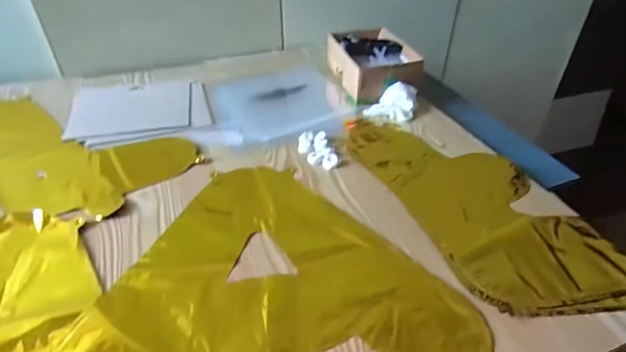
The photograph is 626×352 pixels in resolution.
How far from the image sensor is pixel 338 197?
53.4 centimetres

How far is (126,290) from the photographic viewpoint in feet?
1.365

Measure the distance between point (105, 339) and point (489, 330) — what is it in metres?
0.356

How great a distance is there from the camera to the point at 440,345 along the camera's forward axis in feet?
1.201

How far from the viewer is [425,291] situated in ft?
1.342

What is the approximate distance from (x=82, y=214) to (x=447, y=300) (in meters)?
0.442

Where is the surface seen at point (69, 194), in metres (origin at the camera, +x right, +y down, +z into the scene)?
(-0.327, 0.025, 0.543)

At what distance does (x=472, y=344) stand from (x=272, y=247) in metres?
0.225

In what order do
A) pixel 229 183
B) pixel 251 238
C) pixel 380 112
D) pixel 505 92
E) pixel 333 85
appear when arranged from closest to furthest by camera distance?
pixel 251 238, pixel 229 183, pixel 380 112, pixel 333 85, pixel 505 92

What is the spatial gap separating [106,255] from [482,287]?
41.1cm

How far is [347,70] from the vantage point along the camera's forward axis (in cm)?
74.6

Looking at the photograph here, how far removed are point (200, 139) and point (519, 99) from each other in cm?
124.7

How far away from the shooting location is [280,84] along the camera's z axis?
0.795m

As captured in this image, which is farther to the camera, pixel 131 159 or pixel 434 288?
pixel 131 159

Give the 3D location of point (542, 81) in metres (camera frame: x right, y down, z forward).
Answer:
(0.796, -0.329, 1.401)

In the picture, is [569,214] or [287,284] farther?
[569,214]

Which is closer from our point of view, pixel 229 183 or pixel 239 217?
pixel 239 217

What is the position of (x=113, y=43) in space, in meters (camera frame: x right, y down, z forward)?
(-0.424, -0.282, 0.857)

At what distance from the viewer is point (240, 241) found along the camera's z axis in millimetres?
471

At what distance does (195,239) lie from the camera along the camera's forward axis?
1.556ft

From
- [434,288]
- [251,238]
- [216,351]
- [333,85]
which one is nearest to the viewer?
[216,351]

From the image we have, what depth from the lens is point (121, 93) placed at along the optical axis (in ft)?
2.502

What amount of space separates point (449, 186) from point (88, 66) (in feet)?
2.479
